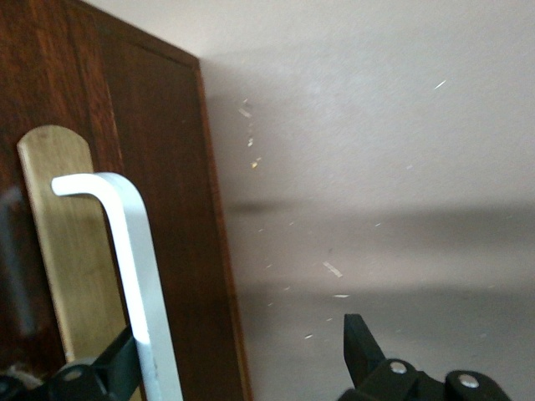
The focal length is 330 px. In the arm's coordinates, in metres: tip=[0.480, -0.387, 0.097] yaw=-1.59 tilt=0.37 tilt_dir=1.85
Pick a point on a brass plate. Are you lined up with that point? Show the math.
Brass plate: at (62, 251)
Spot straight below the gripper: (303, 256)
Offset right in the image ≈ -0.061 m
Offset up in the image ≈ 0.050 m
Image right, in the arm's axes = (cos(yaw), sin(yaw)) = (cos(-1.59), sin(-1.59)) = (-0.019, -1.000)
Image up, in the arm's axes = (-sin(yaw), cos(yaw)) = (1.000, -0.019)
Move = offset right × image right + offset up × image up = -0.061 × (-0.019, -1.000) + 0.050 × (1.000, -0.019) = (0.051, 0.060) m
New position = tip + move = (0.480, -0.387) + (0.051, 0.060) = (0.531, -0.327) m
Length of the move = √(0.051² + 0.060²) = 0.079 m
Lined up (within 0.02 m)? 0.079 ≥ 0.02, so no
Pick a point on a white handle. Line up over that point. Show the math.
White handle: at (135, 275)
Spot straight below the gripper: (303, 256)
Offset right in the image ≈ -0.028 m
Offset up in the image ≈ 0.042 m, ignoring height (the point only appears below the landing spot because of the viewpoint)
Image right, in the arm's axes = (cos(yaw), sin(yaw)) = (cos(-1.59), sin(-1.59)) = (-0.019, -1.000)
Image up, in the arm's axes = (-sin(yaw), cos(yaw)) = (1.000, -0.019)
Move = offset right × image right + offset up × image up = -0.028 × (-0.019, -1.000) + 0.042 × (1.000, -0.019) = (0.043, 0.027) m
New position = tip + move = (0.480, -0.387) + (0.043, 0.027) = (0.523, -0.360) m
Length of the move = √(0.043² + 0.027²) = 0.051 m
Already lined up (within 0.02 m)? 0.051 ≥ 0.02, so no
